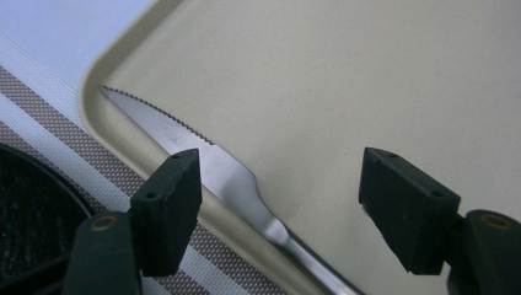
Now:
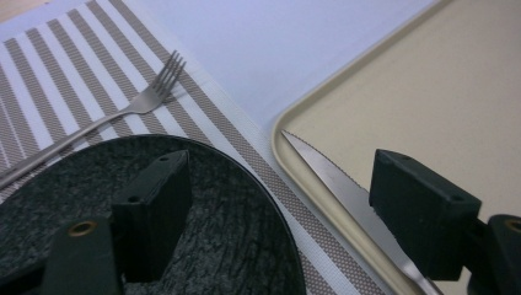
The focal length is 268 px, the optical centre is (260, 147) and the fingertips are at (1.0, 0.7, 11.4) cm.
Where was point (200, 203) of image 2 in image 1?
out of view
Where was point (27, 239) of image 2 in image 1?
out of view
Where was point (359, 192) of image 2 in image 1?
[209, 150]
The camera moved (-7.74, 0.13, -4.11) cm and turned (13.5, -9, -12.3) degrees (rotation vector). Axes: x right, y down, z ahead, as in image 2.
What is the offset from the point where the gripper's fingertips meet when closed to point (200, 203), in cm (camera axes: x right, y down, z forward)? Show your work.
Same point in image 1: out of view, so can't triangulate
Depth ≈ 17.6 cm
Right of the camera = (x − centre x) × depth / focal length = (200 − 260) × 17.6 / 268 = -3.9 cm
Down from the camera = (y − centre y) × depth / focal length = (203 − 147) × 17.6 / 268 = 3.7 cm
Offset = (right, down, depth) − fingertips = (-3.9, 3.7, 17.6) − (1.0, 0.7, 11.4) = (-4.9, 3.0, 6.2) cm
Would the fingertips close on that exact spot? no
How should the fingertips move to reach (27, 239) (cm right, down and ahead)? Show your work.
Same point in image 1: out of view, so can't triangulate
Depth ≈ 17.3 cm
Right of the camera ≈ -15.2 cm
Down from the camera ≈ 6.0 cm
Offset = (right, down, depth) − fingertips = (-15.2, 6.0, 17.3) − (1.0, 0.7, 11.4) = (-16.2, 5.3, 5.9) cm
Would the fingertips close on that exact spot? no
